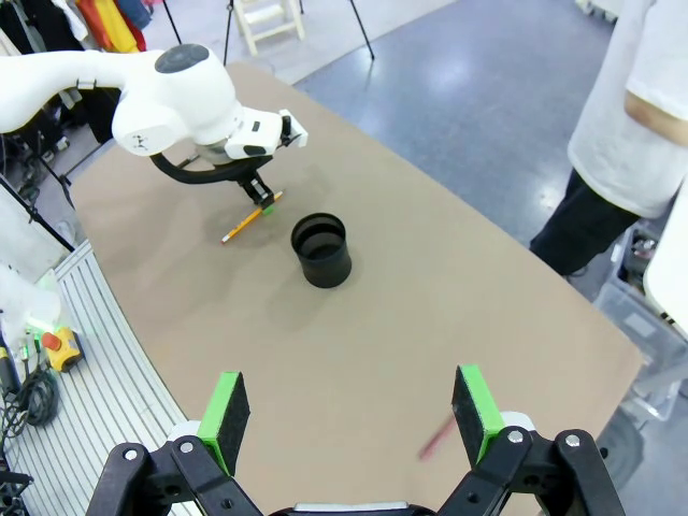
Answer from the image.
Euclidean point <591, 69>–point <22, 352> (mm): 3538
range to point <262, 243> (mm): 690
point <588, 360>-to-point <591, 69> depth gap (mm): 1740
